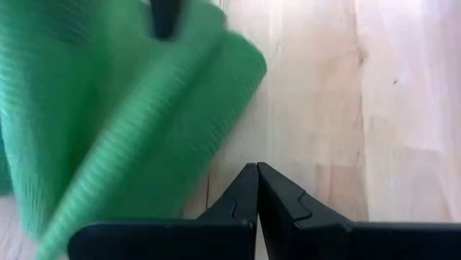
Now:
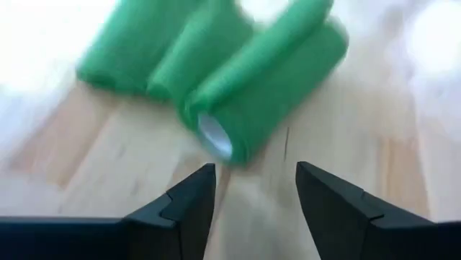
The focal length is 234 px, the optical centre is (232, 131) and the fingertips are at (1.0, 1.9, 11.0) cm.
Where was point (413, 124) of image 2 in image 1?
[358, 135]
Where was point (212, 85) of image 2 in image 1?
[65, 211]
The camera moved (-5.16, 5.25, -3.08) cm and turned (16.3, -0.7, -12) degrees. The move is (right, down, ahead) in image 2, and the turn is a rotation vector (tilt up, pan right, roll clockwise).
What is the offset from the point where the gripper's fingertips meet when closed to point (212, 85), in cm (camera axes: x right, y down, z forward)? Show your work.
Match in image 1: (65, 211)
Lens distortion: small
With the camera's turn undone = (65, 211) rotated by (-16.3, 0.7, 12) degrees = (26, 250)
Parallax in x = 26 - 212 = -186 px
Pixels from centre = 26 - 232 = -206 px
Depth = (focal length * move right - pixels from centre * move ahead) / parallax = (234 * (-5.16) - (-206) * (-3.08)) / (-186) = (-1207.44 - 634.48) / (-186) = -1841.92 / (-186) = 9.9 cm
Right of the camera = (x - centre x) * depth / focal length = (212 - 232) * 9.9 / 234 = -0.8 cm
Down from the camera = (y - centre y) * depth / focal length = (85 - 131) * 9.9 / 234 = -1.9 cm
From the fingertips = (right, down, depth) - fingertips = (-0.8, -1.9, 9.9) - (1.0, 1.9, 11.0) = (-1.8, -3.8, -1.1) cm
Between the fingers? no
